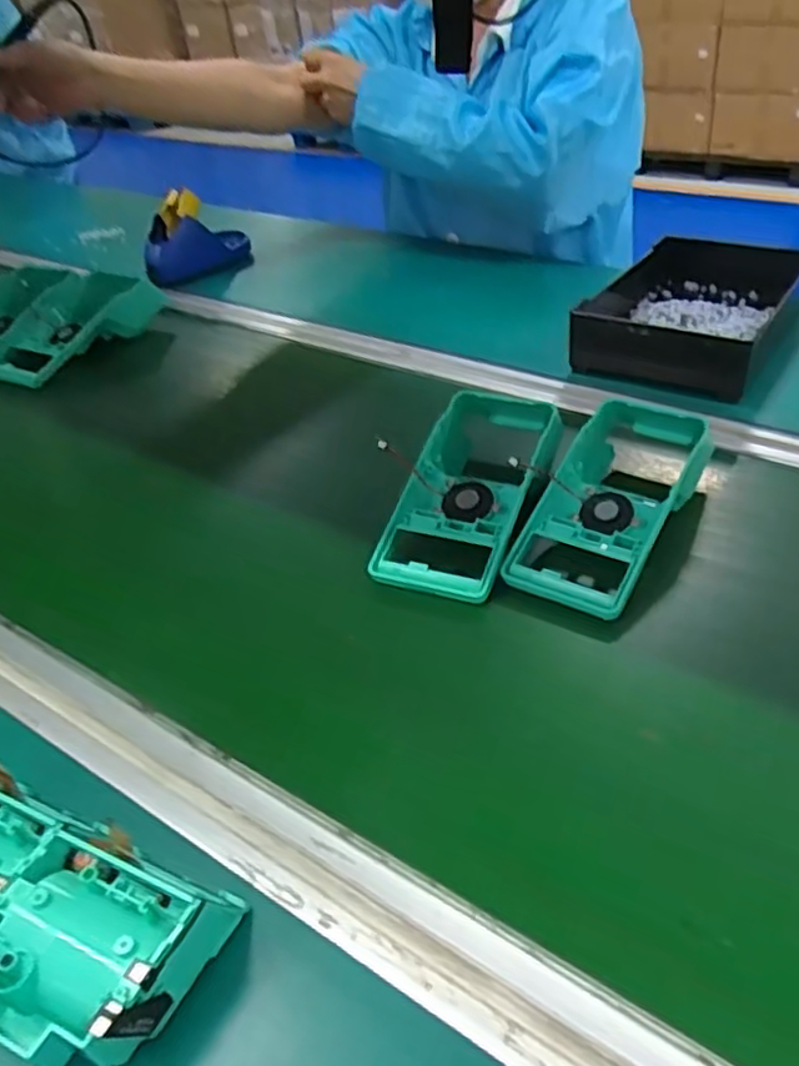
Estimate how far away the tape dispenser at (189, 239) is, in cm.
96.7
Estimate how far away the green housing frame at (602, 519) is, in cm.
52.1
